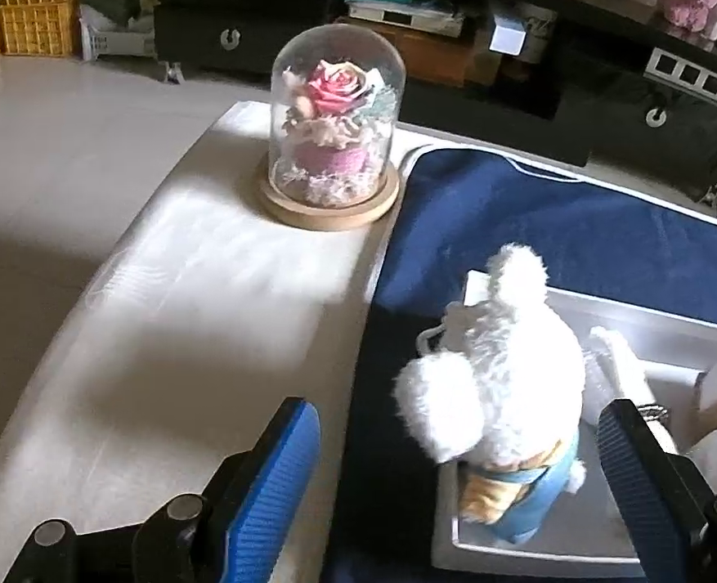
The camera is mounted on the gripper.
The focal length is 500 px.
Query: What's the range from the camera to the point at <522, 134>? (Unit: centimeters)
Result: 119.0
Query: Find the distance between the point at <601, 199> and the point at <559, 158>. (Unit: centimeters)
Result: 82.9
Query: What distance separates the point at <329, 497> from the point at <522, 134>? (Unit: centimeters)
Result: 114.9
Query: please estimate depth for the point at <541, 133>
(Unit: centimeters)
Result: 117.3
